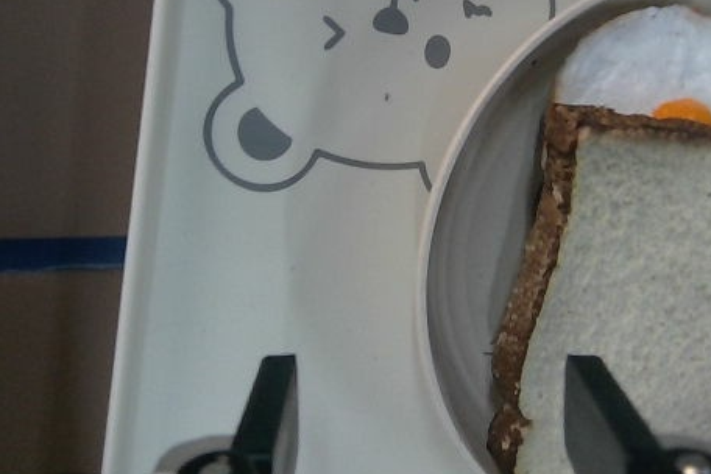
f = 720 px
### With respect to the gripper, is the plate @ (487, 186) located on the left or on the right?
Right.

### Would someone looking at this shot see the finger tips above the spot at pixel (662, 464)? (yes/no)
Yes.

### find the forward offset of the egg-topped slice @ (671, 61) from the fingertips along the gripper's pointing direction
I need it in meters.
It's 0.091 meters.

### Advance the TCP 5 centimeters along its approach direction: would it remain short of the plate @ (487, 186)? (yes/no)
Yes

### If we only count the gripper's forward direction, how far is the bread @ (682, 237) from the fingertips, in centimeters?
That'd be 6.6 centimeters.

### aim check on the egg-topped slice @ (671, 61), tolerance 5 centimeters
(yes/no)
No

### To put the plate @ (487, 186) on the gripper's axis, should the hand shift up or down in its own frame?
It's up in the gripper's frame.

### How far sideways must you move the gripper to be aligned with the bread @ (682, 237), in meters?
That's 0.083 meters to the right.

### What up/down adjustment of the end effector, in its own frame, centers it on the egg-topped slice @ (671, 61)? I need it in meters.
You'd move 0.072 meters up.

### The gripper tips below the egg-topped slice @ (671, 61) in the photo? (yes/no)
Yes.

